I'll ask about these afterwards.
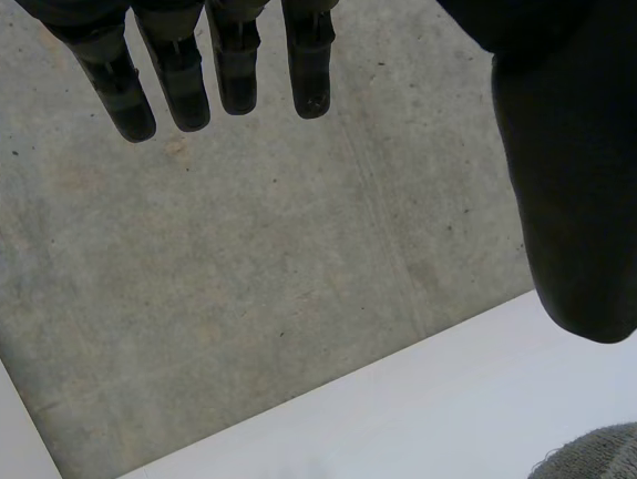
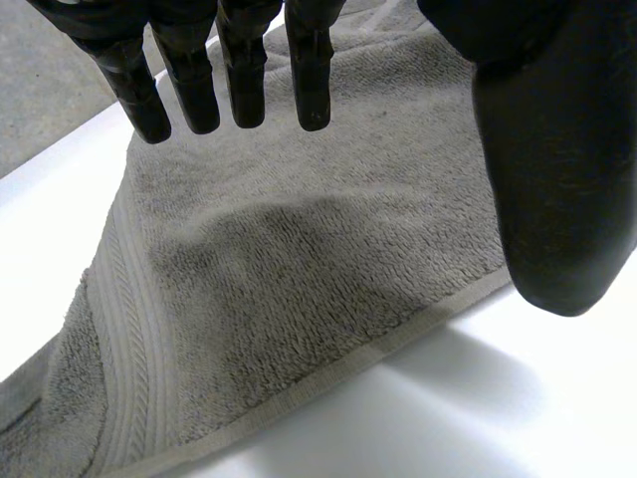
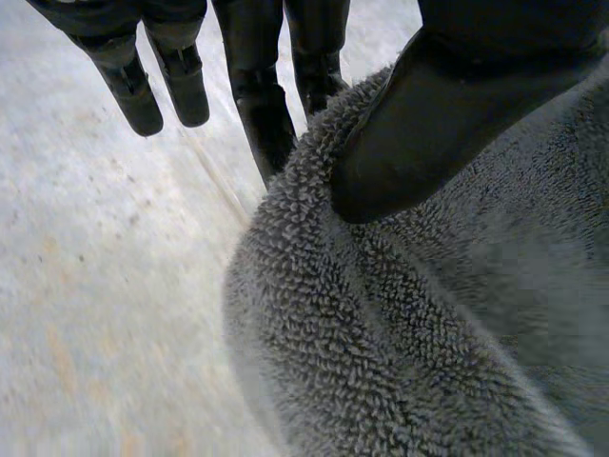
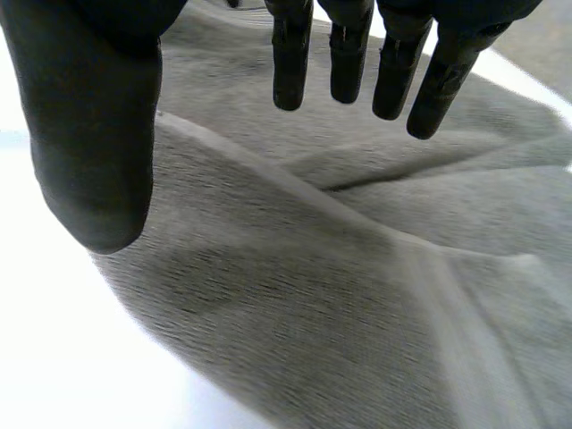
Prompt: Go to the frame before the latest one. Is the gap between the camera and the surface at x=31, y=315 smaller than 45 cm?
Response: no

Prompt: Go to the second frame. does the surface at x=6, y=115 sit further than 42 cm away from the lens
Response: yes

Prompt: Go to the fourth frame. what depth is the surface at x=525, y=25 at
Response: The depth of the surface at x=525, y=25 is 66.8 cm.

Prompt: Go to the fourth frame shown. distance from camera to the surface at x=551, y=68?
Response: The distance between the lens and the surface at x=551, y=68 is 63.0 cm.

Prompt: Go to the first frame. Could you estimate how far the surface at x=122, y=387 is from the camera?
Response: Looking through the camera, the surface at x=122, y=387 is about 61.6 cm away.

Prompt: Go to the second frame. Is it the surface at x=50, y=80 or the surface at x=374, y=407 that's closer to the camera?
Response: From the camera's viewpoint, the closer of the surface at x=50, y=80 and the surface at x=374, y=407 is the surface at x=374, y=407.

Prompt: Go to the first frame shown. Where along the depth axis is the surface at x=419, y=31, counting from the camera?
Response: The surface at x=419, y=31 is at a depth of 66.7 cm.

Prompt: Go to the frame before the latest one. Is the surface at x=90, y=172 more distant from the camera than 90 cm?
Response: no

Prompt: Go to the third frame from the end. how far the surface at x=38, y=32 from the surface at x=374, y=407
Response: The distance from the surface at x=38, y=32 to the surface at x=374, y=407 is 71.0 cm.

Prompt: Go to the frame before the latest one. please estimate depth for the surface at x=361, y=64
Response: The depth of the surface at x=361, y=64 is 89.5 cm.

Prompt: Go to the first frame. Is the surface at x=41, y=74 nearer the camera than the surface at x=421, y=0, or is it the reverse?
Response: Out of the surface at x=41, y=74 and the surface at x=421, y=0, closest to the camera is the surface at x=41, y=74.

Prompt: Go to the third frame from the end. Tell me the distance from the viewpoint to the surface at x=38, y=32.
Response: The surface at x=38, y=32 lies at roughly 57.6 cm from the camera.

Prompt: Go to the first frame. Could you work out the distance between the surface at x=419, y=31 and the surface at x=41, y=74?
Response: Between the surface at x=419, y=31 and the surface at x=41, y=74, the distance is 53.5 cm.

